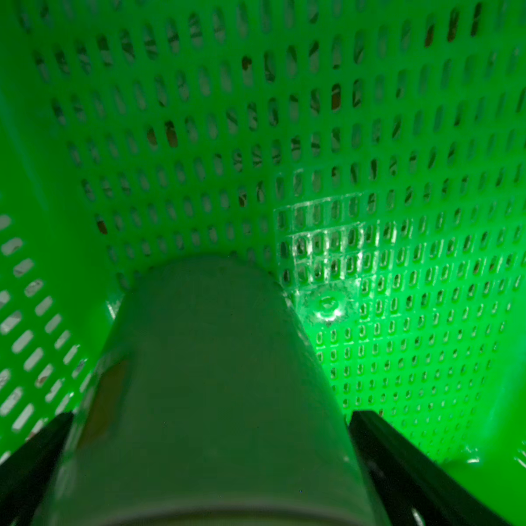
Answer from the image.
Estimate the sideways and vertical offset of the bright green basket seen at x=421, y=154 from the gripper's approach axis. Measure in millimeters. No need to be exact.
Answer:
right: 69 mm / up: 72 mm
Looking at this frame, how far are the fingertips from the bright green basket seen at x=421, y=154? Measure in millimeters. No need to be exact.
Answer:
110 mm
